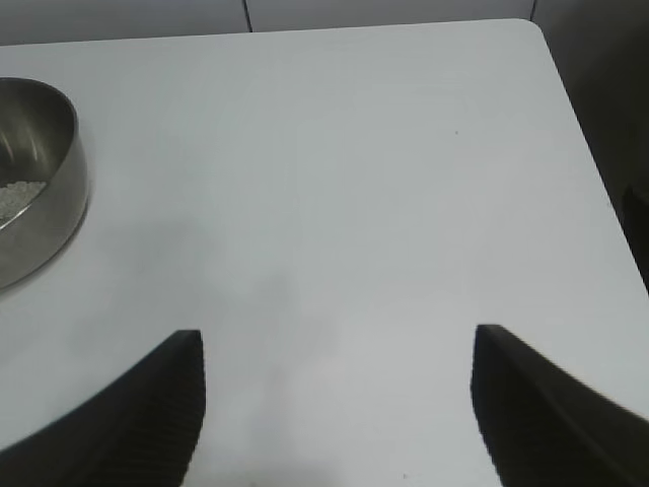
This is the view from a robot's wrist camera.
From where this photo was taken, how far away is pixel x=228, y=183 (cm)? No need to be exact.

It's roughly 46 cm from the lens.

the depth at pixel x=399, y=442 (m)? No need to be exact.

Around 0.31 m.

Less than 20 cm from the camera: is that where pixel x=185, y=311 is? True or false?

false

